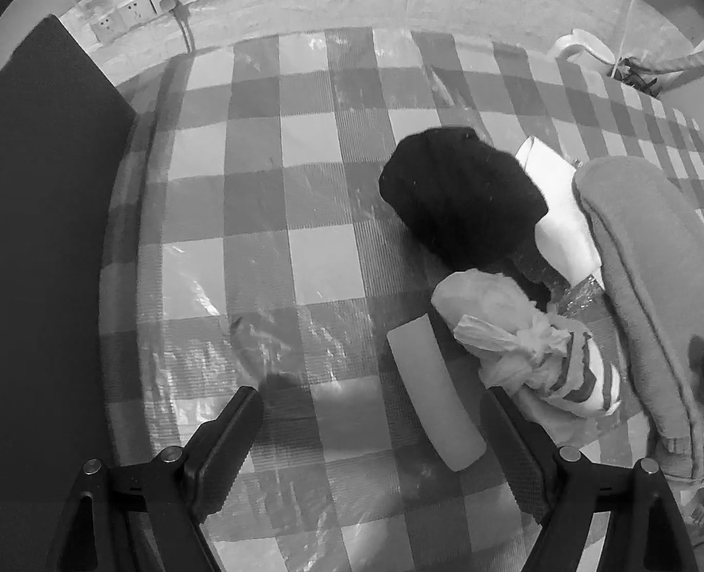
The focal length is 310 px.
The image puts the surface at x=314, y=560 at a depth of 104 mm.
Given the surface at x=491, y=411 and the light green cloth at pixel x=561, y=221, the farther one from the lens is the light green cloth at pixel x=561, y=221.
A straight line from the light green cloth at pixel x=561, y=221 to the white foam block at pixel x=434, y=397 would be 110 mm long.
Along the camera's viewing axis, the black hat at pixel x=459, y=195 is 111 mm out.
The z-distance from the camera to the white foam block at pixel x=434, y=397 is 116 mm.
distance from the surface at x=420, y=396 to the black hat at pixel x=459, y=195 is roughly 81 mm
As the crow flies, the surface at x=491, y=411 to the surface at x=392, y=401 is 48 mm.
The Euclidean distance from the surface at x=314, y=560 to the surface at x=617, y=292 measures 216 mm.
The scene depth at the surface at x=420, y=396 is 118 mm.
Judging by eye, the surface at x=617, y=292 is 134 mm from the camera.
